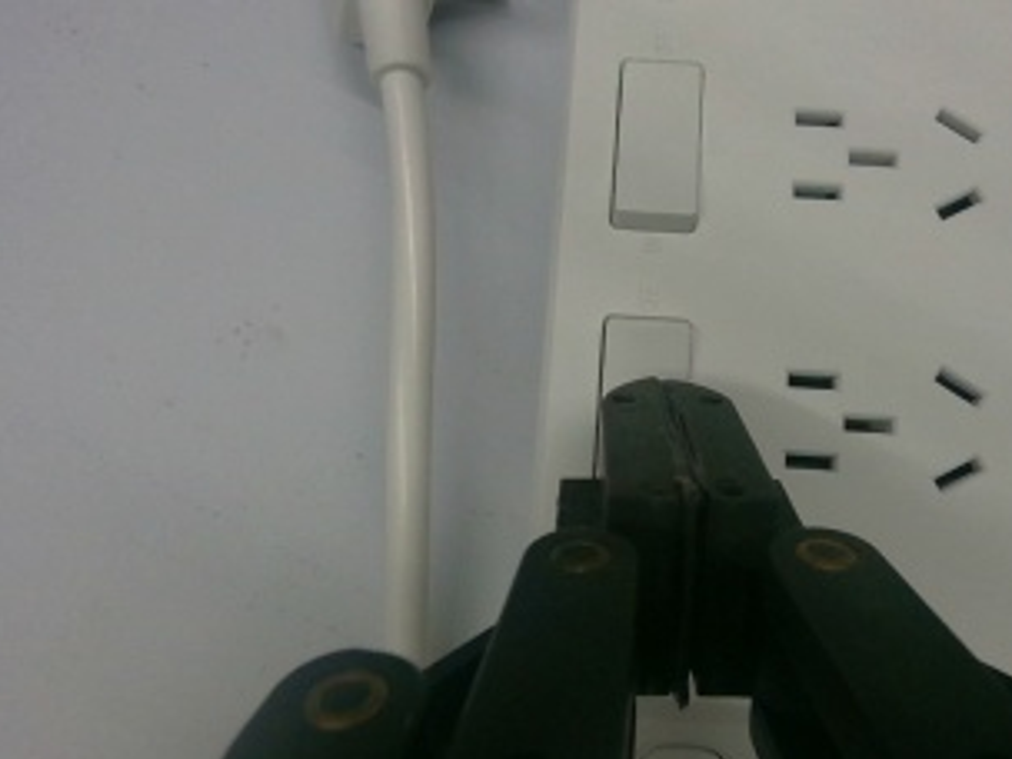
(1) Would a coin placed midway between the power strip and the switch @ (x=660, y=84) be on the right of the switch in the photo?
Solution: yes
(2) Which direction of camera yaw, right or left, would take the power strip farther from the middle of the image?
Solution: left
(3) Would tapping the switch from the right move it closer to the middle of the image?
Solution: yes
